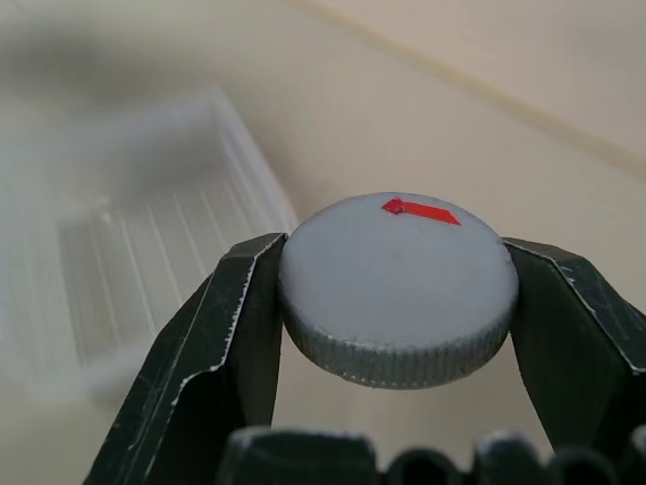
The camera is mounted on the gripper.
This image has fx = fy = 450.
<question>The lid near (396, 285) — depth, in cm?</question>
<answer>8.3</answer>
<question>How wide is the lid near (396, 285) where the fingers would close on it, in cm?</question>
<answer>4.5</answer>
